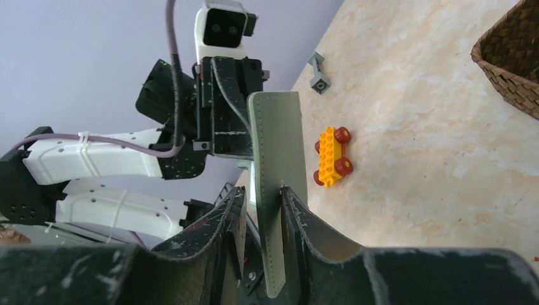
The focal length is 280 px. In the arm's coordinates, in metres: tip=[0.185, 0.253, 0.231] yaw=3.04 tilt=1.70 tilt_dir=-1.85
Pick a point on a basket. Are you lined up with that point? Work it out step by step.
Basket: at (506, 47)
Spot straight below the gripper: (465, 304)
Offset right in the image ≈ 0.167 m
Offset up in the image ≈ 0.155 m
Image right, in the arm's axes = (cos(yaw), sin(yaw)) = (cos(3.04), sin(3.04)) = (-0.995, 0.101)
Image up, in the arm's axes = (-sin(yaw), cos(yaw)) = (-0.101, -0.995)
Move = offset right · image right + offset up · image up = 0.167 · (-0.995, 0.101) + 0.155 · (-0.101, -0.995) = (-0.182, -0.137) m
Goal = tip + move = (0.185, 0.253) + (-0.182, -0.137) = (0.003, 0.116) m
Length of the move = √((-0.182)² + (-0.137)²) = 0.228 m
Lined up (within 0.02 m)? 0.228 ≥ 0.02, so no
